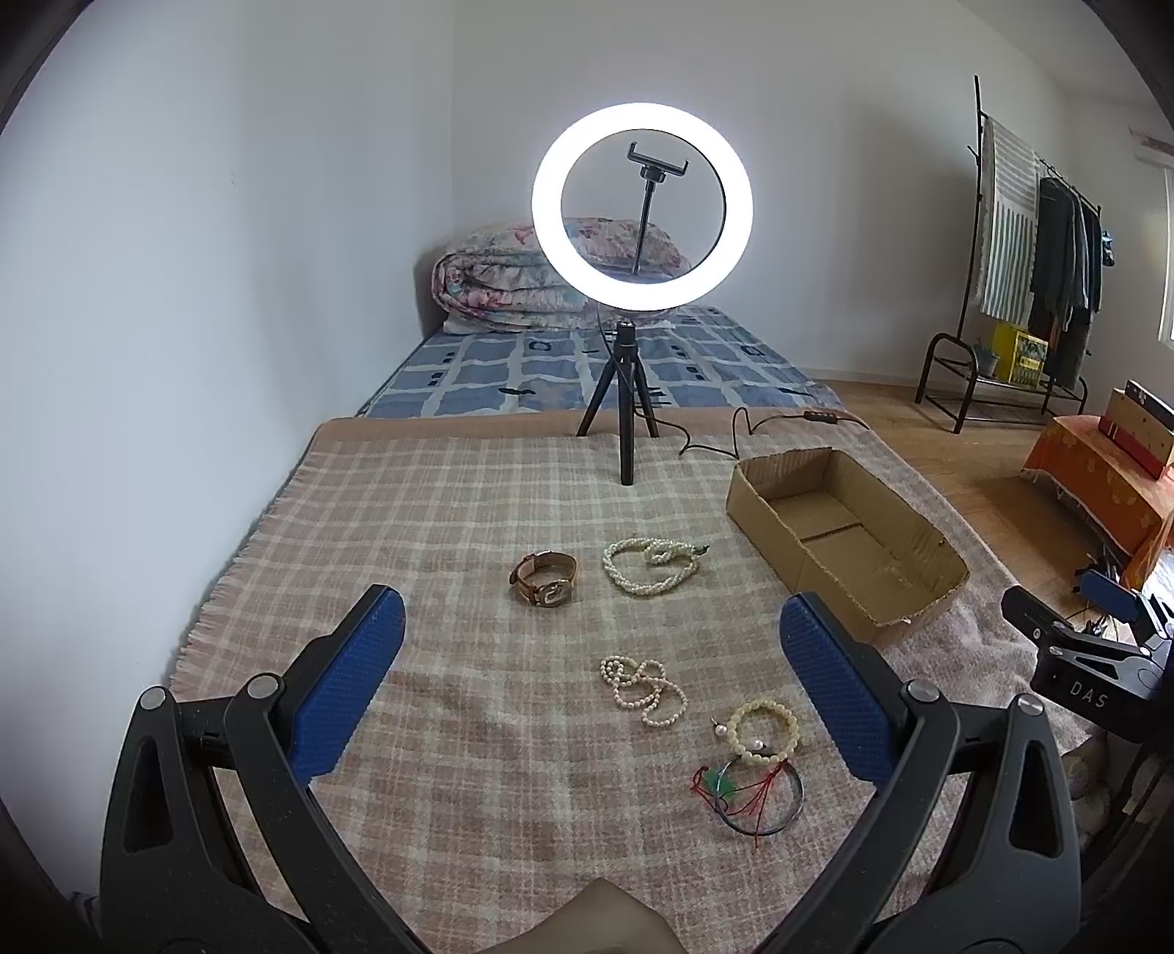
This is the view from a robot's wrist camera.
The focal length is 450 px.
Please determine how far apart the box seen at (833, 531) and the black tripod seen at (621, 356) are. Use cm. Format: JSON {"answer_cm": 34.2}
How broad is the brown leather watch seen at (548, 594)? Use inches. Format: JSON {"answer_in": 2.3}
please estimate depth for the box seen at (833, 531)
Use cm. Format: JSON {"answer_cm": 47.2}
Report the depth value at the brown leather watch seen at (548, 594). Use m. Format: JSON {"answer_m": 0.394}
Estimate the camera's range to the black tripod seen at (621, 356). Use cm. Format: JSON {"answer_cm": 57.1}
